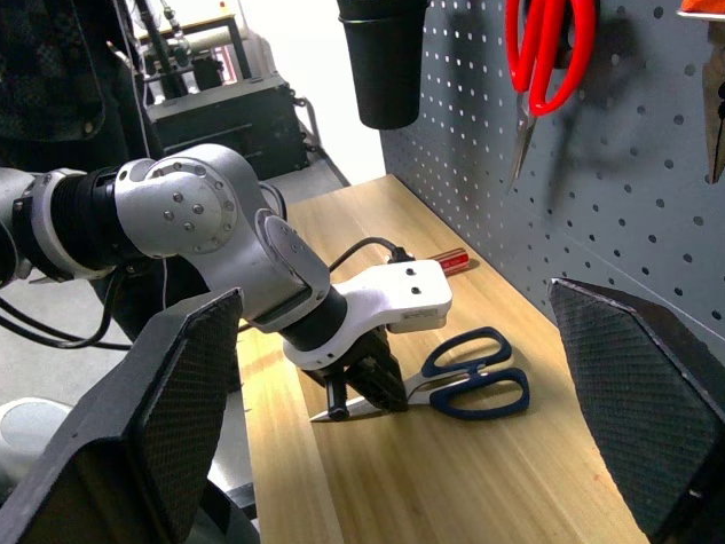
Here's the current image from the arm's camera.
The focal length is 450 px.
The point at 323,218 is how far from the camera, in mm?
approx. 673 mm
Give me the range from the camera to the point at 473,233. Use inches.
approx. 20.5 in
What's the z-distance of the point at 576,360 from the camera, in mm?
approx. 94 mm
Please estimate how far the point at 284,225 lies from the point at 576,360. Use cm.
approx. 21.0 cm
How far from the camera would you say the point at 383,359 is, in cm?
approx. 34.4 cm
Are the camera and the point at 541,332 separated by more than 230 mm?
yes
